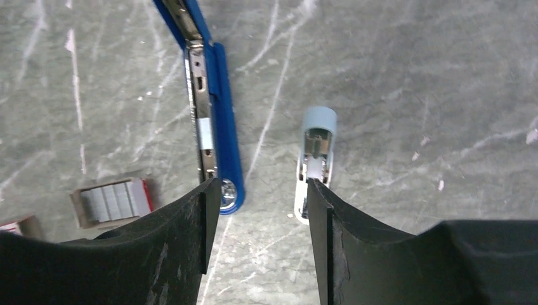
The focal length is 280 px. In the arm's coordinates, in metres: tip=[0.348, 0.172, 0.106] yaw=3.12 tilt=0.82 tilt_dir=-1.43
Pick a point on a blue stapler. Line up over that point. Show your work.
Blue stapler: pixel (206, 70)
Going straight down, the gripper lands at: (286, 165)
Error right in the image ≈ -0.062 m
Error up in the image ≈ 0.079 m
Image right, in the arm's axes = (cos(yaw), sin(yaw)) = (cos(3.12), sin(3.12)) = (-1.000, 0.022)
Image up, in the arm's axes = (-sin(yaw), cos(yaw)) = (-0.022, -1.000)
Move = error right × image right + error up × image up = -0.062 × (-1.000, 0.022) + 0.079 × (-0.022, -1.000) = (0.060, -0.080) m
Target = tip + move = (0.348, 0.172) + (0.060, -0.080) = (0.408, 0.092) m
Distance to move = √(0.060² + (-0.080)²) = 0.100 m
Lined up already (within 0.02 m)? 0.100 ≥ 0.02, so no
